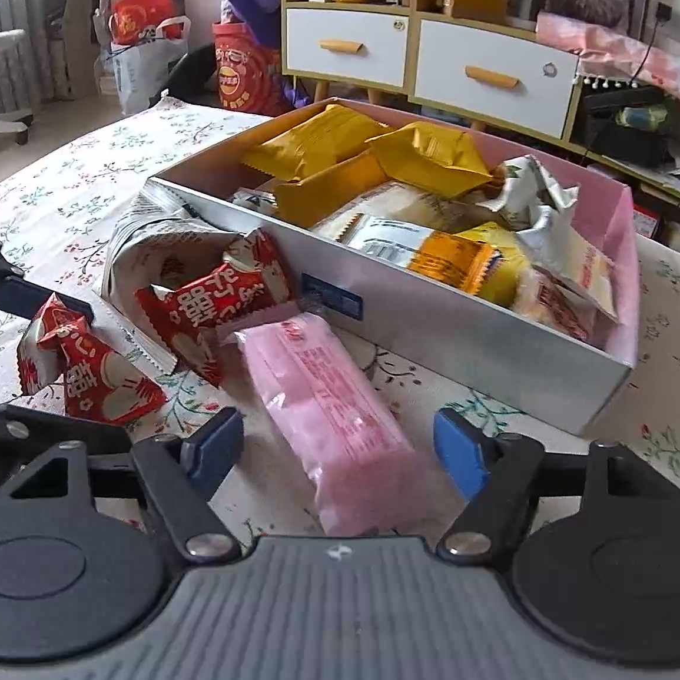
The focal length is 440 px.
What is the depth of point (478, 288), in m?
0.178
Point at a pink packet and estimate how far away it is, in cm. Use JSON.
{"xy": [335, 421], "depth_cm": 12.4}
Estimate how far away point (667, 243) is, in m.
0.788
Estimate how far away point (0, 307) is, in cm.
16.0
